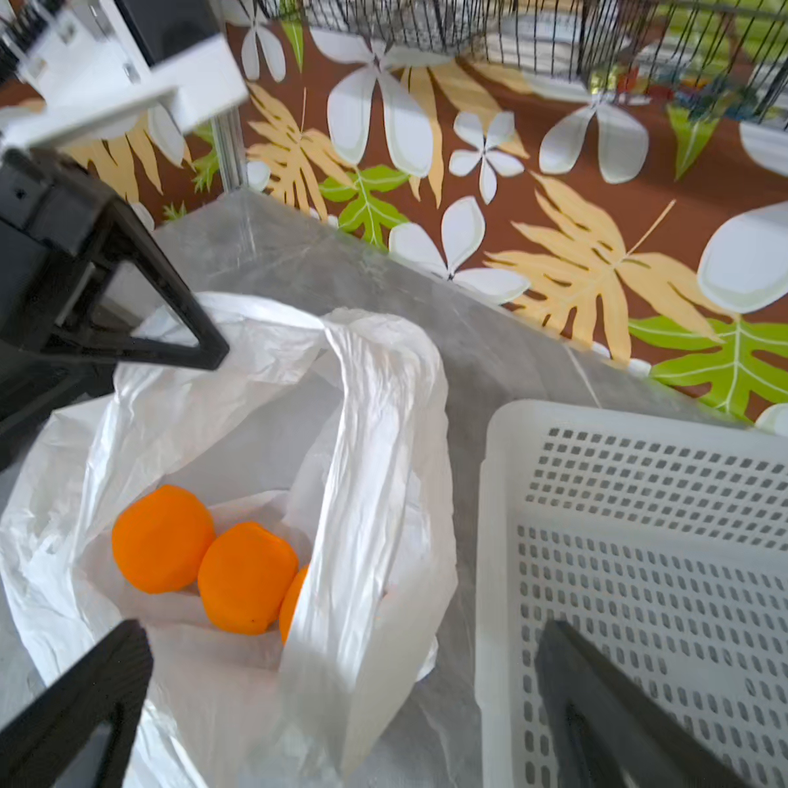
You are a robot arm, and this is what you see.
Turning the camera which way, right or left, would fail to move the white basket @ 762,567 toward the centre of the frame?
left
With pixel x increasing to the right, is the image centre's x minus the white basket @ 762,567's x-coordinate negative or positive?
negative
